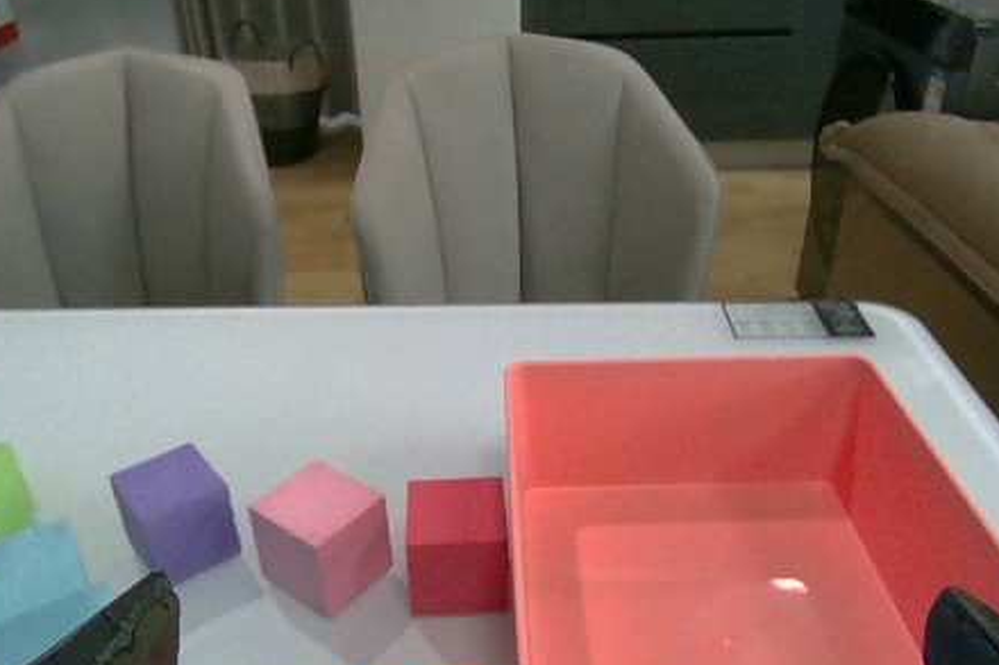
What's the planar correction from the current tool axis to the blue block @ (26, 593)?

24.3 centimetres left, 24.6 centimetres down

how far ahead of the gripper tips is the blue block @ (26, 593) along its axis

27.9 centimetres

